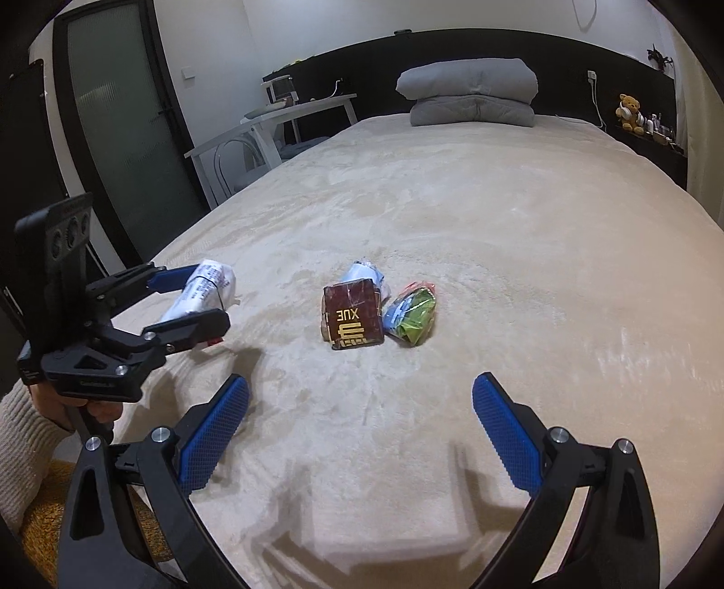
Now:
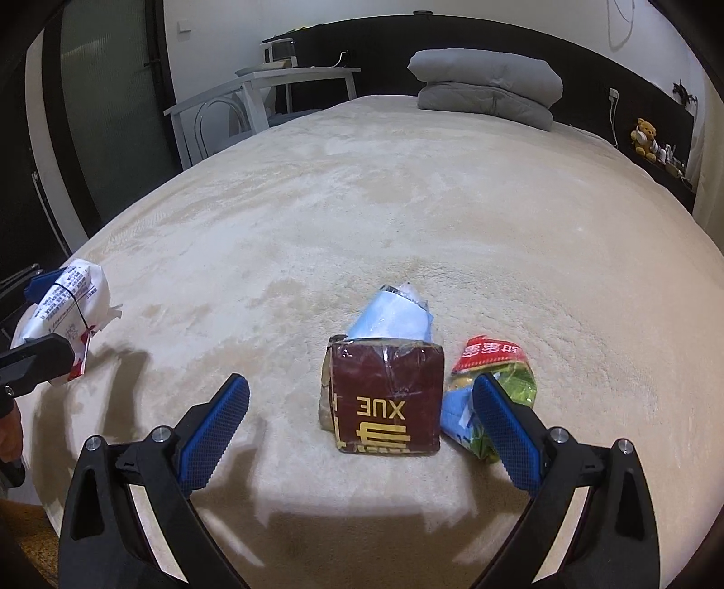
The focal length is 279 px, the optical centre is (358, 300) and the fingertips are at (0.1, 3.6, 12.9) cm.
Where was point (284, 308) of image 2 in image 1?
[302, 284]
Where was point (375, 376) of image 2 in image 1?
[344, 298]
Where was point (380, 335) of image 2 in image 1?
[347, 281]
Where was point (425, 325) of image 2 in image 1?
[374, 278]
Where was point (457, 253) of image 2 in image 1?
[410, 241]
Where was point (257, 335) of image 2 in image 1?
[287, 300]
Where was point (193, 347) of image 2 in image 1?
[249, 312]
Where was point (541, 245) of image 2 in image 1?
[473, 227]
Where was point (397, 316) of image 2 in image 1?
[358, 273]
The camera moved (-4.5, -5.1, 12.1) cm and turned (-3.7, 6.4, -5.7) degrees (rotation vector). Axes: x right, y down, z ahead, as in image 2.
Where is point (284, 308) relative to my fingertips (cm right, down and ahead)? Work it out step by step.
In image 1: (302, 284)
Lens distortion: small
With the camera's turn undone = (302, 284) rotated by (3.7, -6.4, 5.7) degrees = (271, 258)
Disparity in y = 258 - 308 = -50 px
Pixels from centre = 258 - 300 = -42 px
Depth = (focal length * move down - pixels from centre * move ahead) / disparity = (279 * (-5.1) - (-42) * 12.1) / (-50) = (-1422.9 - (-508.2)) / (-50) = -914.7 / (-50) = 18.3 cm
Right of the camera = (x - centre x) * depth / focal length = (284 - 358) * 18.3 / 279 = -4.9 cm
Down from the camera = (y - centre y) * depth / focal length = (308 - 300) * 18.3 / 279 = 0.5 cm
From the fingertips = (right, down, depth) - fingertips = (-4.9, 0.5, 18.3) - (0.1, 3.6, 12.9) = (-5.0, -3.1, 5.4) cm
Would the fingertips close on that exact spot? no
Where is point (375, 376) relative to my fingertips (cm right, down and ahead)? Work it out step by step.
In image 1: (344, 298)
Lens distortion: small
With the camera's turn undone = (344, 298) rotated by (3.7, -6.4, 5.7) degrees = (314, 277)
Disparity in y = 277 - 376 = -99 px
Pixels from centre = 277 - 300 = -23 px
Depth = (focal length * move down - pixels from centre * move ahead) / disparity = (279 * (-5.1) - (-23) * 12.1) / (-99) = (-1422.9 - (-278.3)) / (-99) = -1144.6 / (-99) = 11.6 cm
Right of the camera = (x - centre x) * depth / focal length = (375 - 358) * 11.6 / 279 = 0.7 cm
Down from the camera = (y - centre y) * depth / focal length = (376 - 300) * 11.6 / 279 = 3.2 cm
From the fingertips = (right, down, depth) - fingertips = (0.7, 3.2, 11.6) - (0.1, 3.6, 12.9) = (0.6, -0.4, -1.3) cm
Would the fingertips close on that exact spot? yes
